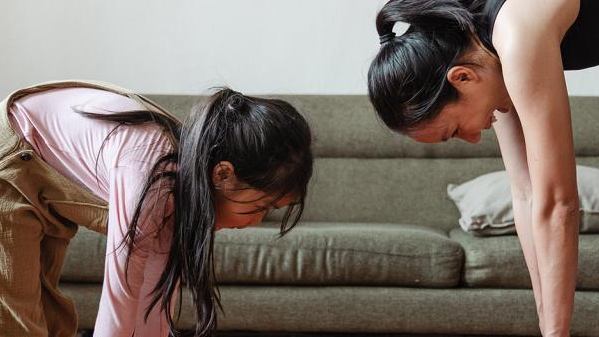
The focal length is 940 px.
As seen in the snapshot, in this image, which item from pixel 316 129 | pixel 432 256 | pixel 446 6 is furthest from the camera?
pixel 316 129

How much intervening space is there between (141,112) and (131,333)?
0.32 metres

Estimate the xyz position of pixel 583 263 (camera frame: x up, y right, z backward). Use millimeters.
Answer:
(-220, 660, -2191)

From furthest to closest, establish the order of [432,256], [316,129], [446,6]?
1. [316,129]
2. [432,256]
3. [446,6]

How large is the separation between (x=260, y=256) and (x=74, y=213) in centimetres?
82

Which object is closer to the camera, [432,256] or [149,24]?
[432,256]

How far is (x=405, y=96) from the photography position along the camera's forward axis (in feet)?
4.26

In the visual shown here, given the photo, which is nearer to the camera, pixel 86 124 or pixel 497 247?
pixel 86 124

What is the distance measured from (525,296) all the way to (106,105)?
3.94 feet

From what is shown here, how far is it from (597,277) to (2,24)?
6.54 feet

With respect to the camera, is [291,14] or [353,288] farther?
[291,14]

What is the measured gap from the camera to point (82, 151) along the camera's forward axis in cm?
140

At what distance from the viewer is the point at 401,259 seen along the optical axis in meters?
2.21

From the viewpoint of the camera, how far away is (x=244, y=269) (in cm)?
223

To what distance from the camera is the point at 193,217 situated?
4.24 feet

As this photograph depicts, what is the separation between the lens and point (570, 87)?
300 cm

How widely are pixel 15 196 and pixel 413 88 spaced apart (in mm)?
613

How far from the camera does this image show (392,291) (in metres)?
2.23

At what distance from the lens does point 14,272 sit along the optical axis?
144 centimetres

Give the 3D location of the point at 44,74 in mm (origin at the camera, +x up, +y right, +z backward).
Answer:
(304, -823, -3044)

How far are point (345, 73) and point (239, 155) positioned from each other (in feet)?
5.81

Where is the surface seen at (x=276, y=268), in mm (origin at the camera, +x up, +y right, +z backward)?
(-234, -54, -2225)

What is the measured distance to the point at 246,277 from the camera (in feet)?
7.32
